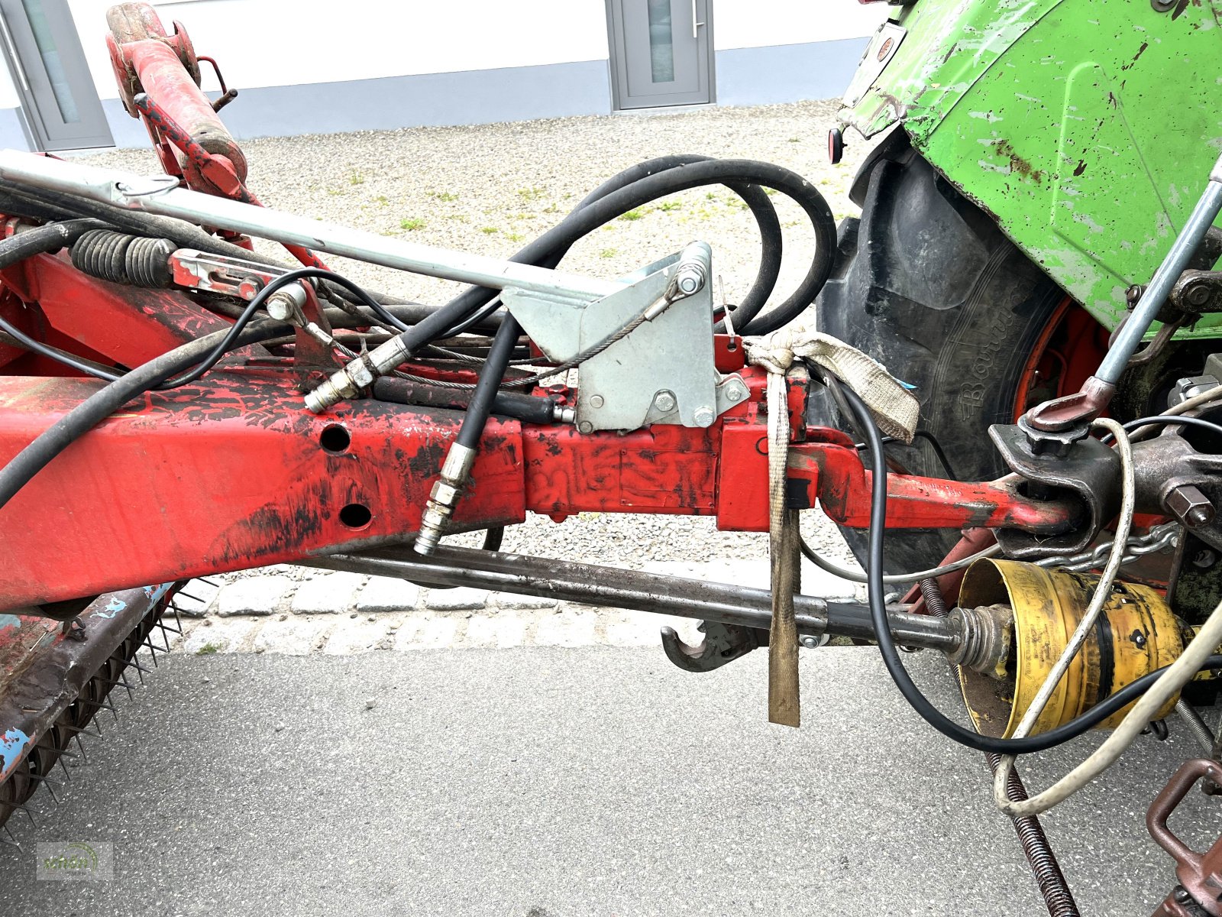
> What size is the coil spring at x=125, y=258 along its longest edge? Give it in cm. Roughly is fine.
10 centimetres
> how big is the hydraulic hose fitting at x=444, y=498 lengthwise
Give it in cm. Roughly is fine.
12 centimetres
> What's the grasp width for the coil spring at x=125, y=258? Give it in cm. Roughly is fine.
5 centimetres
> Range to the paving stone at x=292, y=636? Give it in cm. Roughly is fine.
226 centimetres
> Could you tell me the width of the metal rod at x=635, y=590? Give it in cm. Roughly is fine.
5 centimetres
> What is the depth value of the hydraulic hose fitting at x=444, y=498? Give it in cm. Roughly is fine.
127 centimetres
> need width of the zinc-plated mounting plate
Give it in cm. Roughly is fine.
20 centimetres
